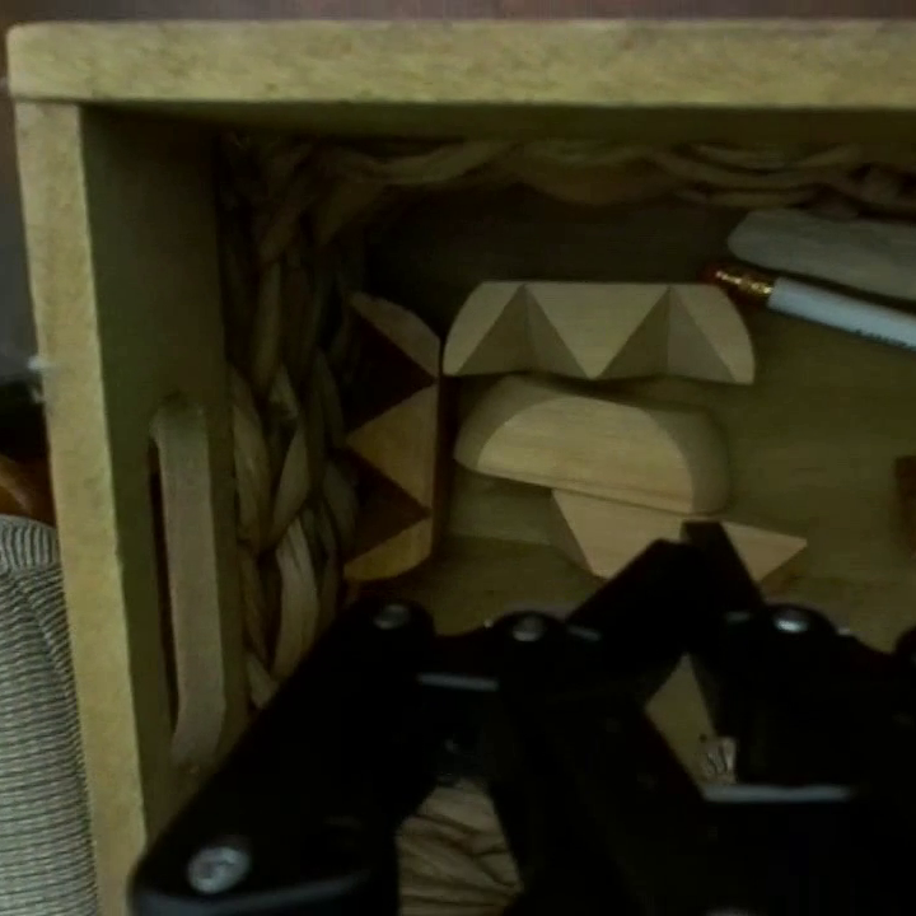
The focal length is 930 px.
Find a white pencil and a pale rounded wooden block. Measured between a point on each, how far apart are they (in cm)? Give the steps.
White pencil: pixel (800, 300), depth ≈ 21.9 cm
Pale rounded wooden block: pixel (613, 449), depth ≈ 22.7 cm
Difference across the image ≈ 5.5 cm
Depth difference = 22.7 - 21.9 = 0.8 cm
Straight-line distance = √(difference across the image² + depth difference²) = √(5.5² + 0.8²) = 5.6 cm
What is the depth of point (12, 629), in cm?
45.9
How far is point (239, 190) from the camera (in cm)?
19.4
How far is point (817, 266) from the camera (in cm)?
21.8
